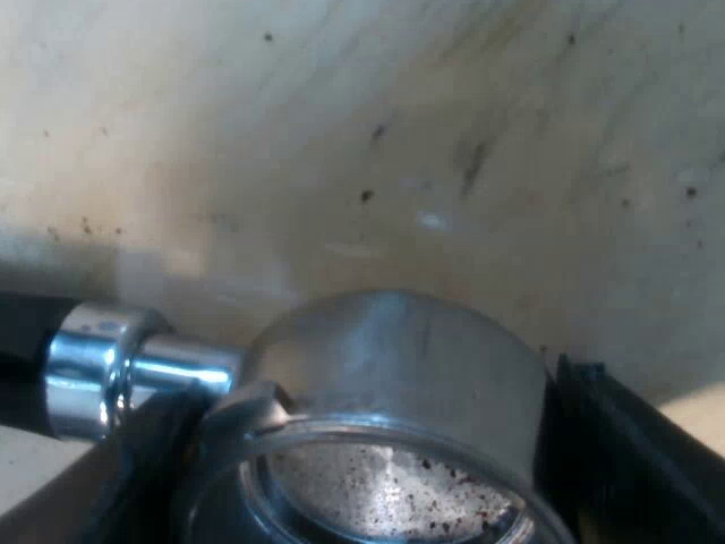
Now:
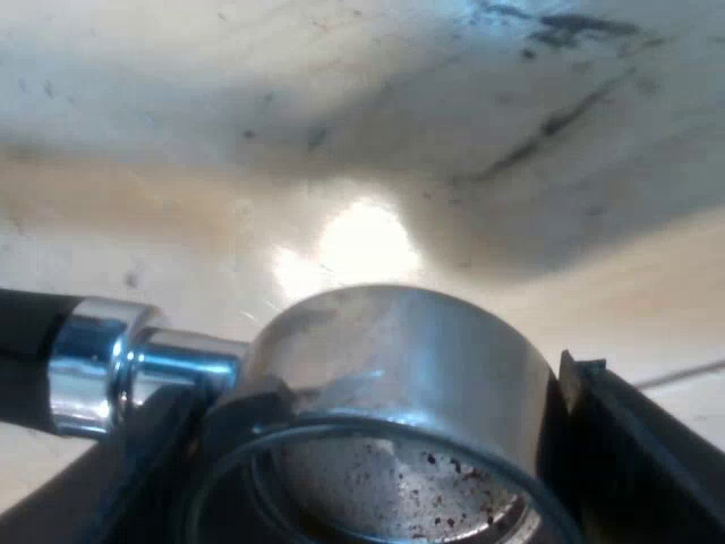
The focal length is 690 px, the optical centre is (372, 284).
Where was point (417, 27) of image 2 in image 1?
out of view
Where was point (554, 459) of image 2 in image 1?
on the gripper
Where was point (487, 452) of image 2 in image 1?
moved
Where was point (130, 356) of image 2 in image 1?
moved
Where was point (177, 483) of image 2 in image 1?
on the gripper
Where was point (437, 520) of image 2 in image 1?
moved
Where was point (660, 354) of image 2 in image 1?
out of view
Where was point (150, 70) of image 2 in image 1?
[197, 161]
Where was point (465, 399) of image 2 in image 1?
moved
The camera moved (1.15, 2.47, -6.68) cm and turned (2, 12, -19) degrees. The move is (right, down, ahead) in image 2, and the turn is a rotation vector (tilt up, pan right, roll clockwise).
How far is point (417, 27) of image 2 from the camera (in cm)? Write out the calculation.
Same point in image 1: out of view, so can't triangulate
Depth ~ 15.4 cm
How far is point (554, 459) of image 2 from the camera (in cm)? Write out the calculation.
Same point in image 1: it moves with the camera, so can't triangulate
Depth ~ 9.7 cm
